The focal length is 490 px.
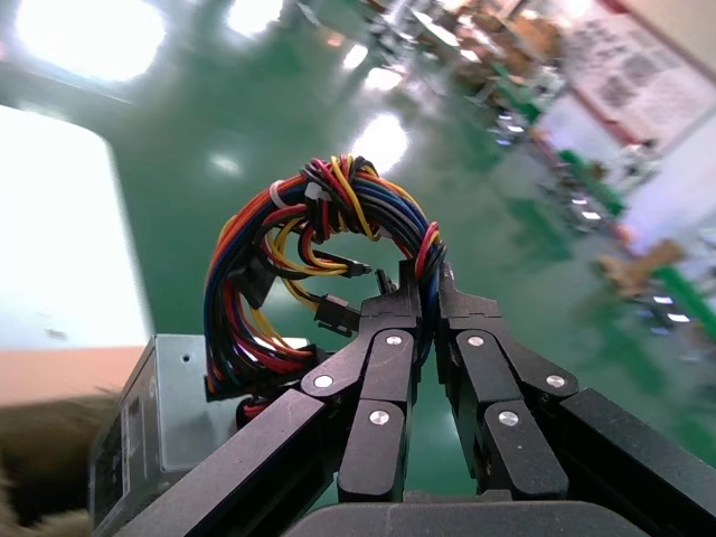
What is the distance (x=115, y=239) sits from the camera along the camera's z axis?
75.2 cm

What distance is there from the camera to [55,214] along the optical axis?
2.358ft

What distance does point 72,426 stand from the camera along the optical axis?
406 mm

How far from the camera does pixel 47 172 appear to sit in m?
0.756

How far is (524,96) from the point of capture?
575.0 cm

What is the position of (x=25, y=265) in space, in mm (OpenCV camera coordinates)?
(-418, -3, 643)

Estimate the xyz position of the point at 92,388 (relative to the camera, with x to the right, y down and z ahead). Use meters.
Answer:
(-0.212, 0.096, 0.403)

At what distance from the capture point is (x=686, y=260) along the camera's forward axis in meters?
4.926

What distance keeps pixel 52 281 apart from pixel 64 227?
0.098m

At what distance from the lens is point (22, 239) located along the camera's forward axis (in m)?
0.664

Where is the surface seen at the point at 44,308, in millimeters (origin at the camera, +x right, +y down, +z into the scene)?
(-383, 49, 623)

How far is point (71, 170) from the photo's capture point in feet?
2.577

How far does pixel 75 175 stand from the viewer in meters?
0.787
